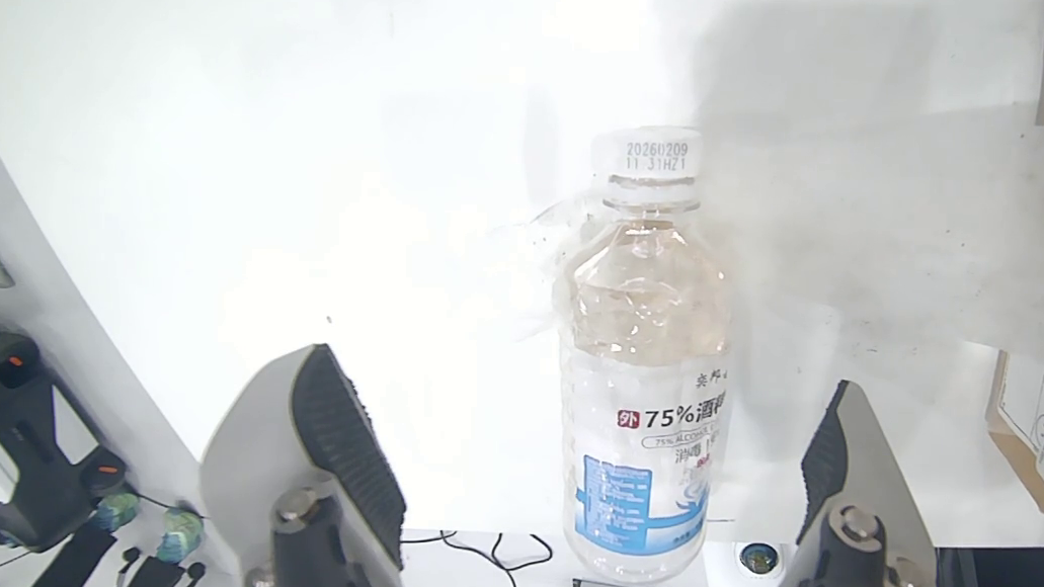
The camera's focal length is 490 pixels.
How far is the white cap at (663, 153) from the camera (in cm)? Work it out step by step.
Real size ≈ 3.7 cm
Edge pixels: (600, 153), (701, 153)
Apparent size = 701 - 600 = 101 px
Distance from the camera = focal length * real size / apparent size = 490 * 3.7 / 101 = 18.0 cm
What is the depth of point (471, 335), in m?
0.234
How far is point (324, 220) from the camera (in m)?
0.218
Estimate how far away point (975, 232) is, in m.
0.167
